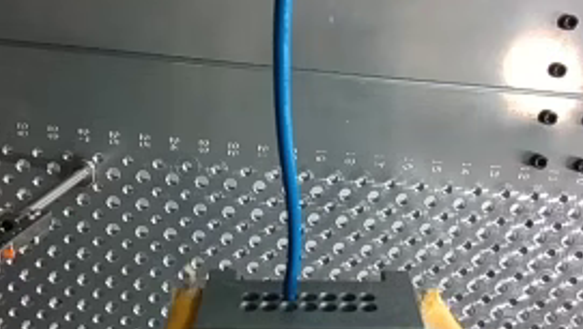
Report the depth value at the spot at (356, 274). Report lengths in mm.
462 mm
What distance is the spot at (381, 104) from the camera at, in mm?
434 mm
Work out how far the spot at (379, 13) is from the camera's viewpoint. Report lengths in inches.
16.6 in
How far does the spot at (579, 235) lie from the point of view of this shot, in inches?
17.9 in
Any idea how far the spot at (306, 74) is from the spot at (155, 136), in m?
0.109 m
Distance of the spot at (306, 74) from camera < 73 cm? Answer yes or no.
yes
